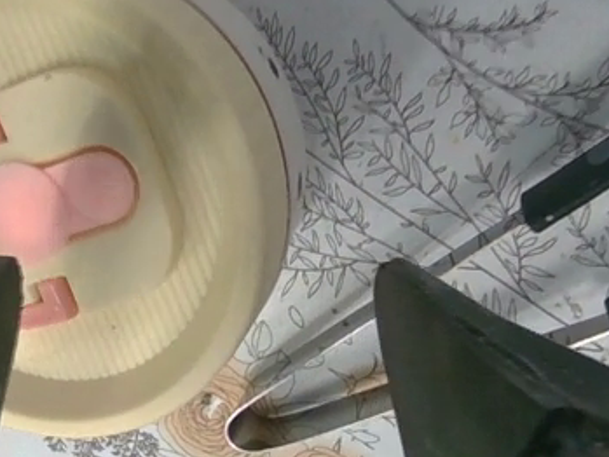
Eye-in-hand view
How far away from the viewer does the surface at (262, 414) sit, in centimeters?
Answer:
The depth is 24.8 centimeters.
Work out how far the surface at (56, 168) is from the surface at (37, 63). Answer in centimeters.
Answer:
Close to 2.3 centimeters.
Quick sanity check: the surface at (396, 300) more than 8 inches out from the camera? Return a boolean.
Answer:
False
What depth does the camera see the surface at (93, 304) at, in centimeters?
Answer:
17.0 centimeters.
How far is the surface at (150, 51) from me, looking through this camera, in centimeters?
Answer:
14.6 centimeters.
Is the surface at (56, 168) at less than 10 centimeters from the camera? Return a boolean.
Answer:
False
